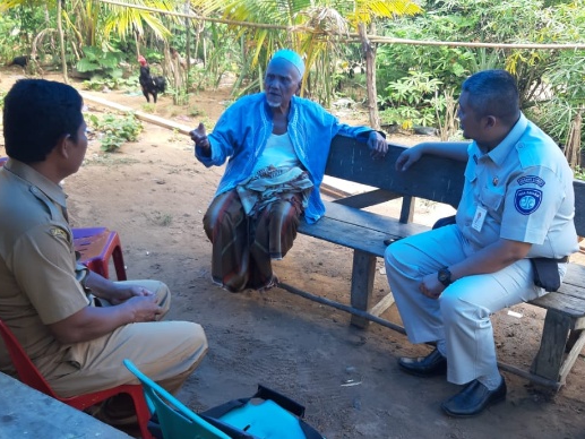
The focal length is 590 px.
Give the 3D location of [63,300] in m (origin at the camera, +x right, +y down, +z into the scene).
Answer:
(-0.74, 0.26, 1.91)

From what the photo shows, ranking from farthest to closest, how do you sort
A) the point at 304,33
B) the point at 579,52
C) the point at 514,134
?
the point at 579,52, the point at 304,33, the point at 514,134

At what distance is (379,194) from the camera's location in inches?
158

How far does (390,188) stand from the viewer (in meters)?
3.87

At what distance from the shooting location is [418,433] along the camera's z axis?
272 centimetres

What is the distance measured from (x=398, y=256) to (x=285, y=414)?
1477 mm

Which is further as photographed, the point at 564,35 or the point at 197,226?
the point at 564,35

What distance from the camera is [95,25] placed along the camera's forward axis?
10025 mm

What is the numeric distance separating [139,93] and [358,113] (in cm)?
372

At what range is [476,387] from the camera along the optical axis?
9.47 ft

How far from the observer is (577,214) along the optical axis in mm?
3176

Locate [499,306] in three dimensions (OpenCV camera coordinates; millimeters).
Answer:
(977, 409, 2815)

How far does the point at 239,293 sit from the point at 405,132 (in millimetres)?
5663

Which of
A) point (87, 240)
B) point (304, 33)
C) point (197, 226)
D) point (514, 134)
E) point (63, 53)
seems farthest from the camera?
point (63, 53)

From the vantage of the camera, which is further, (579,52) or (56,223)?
(579,52)

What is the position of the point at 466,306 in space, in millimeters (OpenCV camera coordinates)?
(803, 399, 2746)

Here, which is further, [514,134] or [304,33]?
[304,33]

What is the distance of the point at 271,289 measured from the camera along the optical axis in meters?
4.03

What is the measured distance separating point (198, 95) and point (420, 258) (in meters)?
7.49

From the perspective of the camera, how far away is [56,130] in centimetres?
198

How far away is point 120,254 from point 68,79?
293 inches

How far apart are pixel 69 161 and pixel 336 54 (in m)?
6.05

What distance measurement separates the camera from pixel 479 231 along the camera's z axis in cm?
294
